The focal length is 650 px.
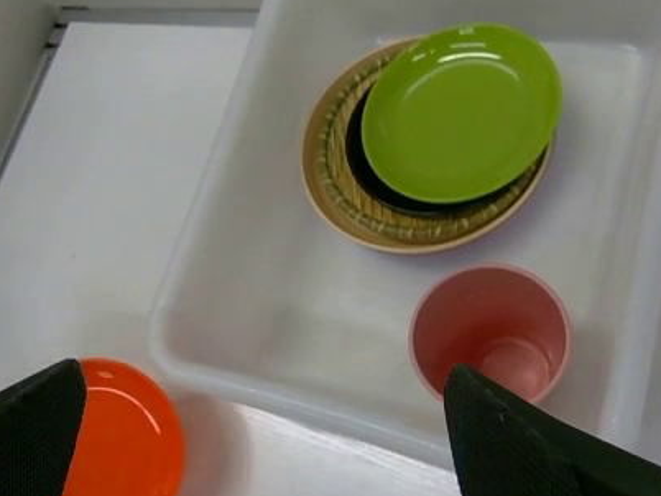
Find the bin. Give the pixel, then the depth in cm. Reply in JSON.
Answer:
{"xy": [242, 281], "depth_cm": 51.5}

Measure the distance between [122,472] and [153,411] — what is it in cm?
5.8

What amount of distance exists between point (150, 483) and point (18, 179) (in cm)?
41.2

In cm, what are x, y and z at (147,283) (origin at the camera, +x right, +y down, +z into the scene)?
(-17.8, 3.4, 61.5)

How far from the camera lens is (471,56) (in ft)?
1.722

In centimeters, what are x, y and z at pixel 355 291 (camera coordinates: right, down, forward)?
(2.1, 3.7, 54.0)

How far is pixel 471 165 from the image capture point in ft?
1.626

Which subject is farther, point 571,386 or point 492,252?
point 492,252

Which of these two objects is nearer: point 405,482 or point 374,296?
point 405,482

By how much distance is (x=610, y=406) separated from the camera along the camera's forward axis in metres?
0.337

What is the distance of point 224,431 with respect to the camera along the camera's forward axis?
0.536 meters

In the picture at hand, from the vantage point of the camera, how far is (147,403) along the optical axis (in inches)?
20.50

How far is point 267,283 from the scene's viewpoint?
54.5cm

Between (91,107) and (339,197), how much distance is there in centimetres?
36.5

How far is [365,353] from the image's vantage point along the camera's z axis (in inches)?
20.38

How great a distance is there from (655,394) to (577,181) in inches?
6.64

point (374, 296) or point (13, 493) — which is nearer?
point (13, 493)

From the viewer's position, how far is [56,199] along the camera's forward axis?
0.696 metres
